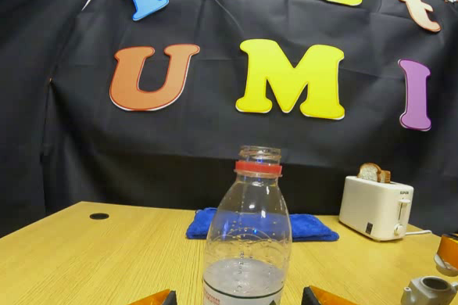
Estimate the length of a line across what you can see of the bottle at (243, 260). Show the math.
Actual size ~ 5.2 cm
Edge pixels: (204, 253), (287, 269)
Size in pixels = sqrt((287 - 204)**2 + (269 - 253)**2) = 85 px
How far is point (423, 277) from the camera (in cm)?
23.7
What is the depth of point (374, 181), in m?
0.542
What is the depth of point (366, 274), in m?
0.354
